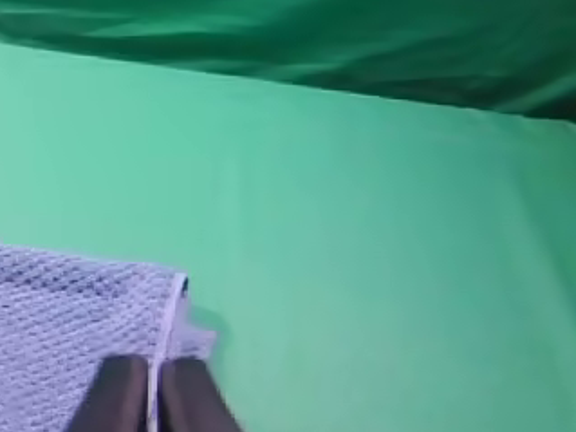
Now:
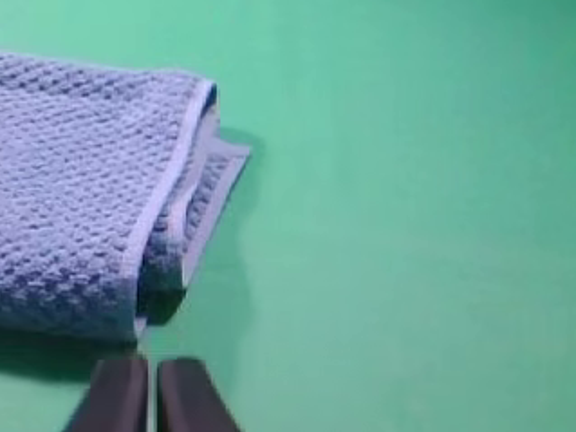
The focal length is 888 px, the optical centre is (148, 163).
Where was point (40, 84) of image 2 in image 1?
[42, 280]
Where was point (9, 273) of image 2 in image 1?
out of view
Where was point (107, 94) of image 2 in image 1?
[98, 291]
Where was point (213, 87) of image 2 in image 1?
[185, 280]
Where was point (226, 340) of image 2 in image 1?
out of view
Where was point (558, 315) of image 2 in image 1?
out of view
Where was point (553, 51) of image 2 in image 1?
[474, 204]
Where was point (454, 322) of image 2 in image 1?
out of view
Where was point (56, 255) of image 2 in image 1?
out of view
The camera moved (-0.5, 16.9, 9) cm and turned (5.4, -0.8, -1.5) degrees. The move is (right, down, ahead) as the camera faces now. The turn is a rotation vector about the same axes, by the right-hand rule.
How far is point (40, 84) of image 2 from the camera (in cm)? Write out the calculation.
Same point in image 1: (42, 280)
Lens distortion: small
With the camera's turn undone = (42, 280) rotated by (-5.4, 0.8, 1.5) degrees = (49, 363)
Disparity in y = 363 - 84 = 279 px
Pixels from centre = 363 - 163 = 200 px
Depth = (focal length · move down - pixels from centre · move ahead) / disparity = (888 · 16.9 - 200 · 9) / 279 = (15007.2 - 1800) / 279 = 13207.2 / 279 = 47.3 cm
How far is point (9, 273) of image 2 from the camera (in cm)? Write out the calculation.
Same point in image 1: out of view, so can't triangulate
Depth ≈ 34.4 cm
